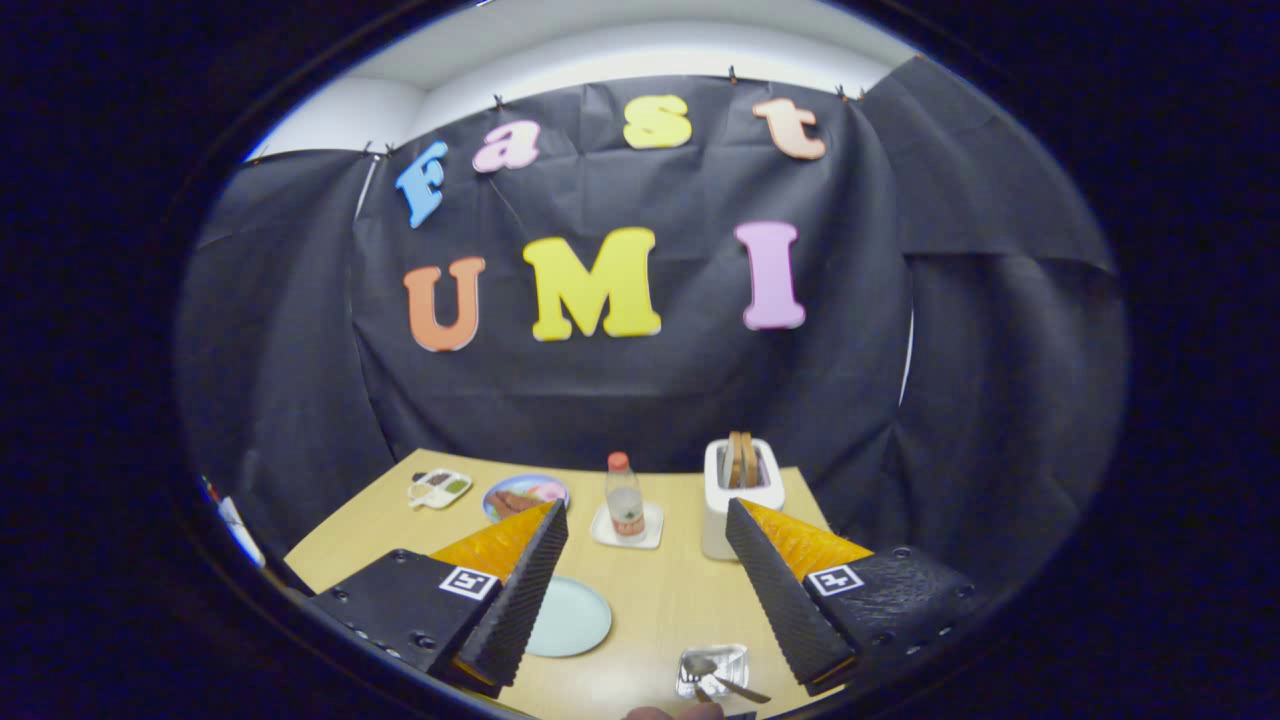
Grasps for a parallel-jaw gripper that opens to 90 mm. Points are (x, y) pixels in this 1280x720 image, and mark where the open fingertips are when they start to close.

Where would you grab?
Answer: [[597, 470], [644, 469]]

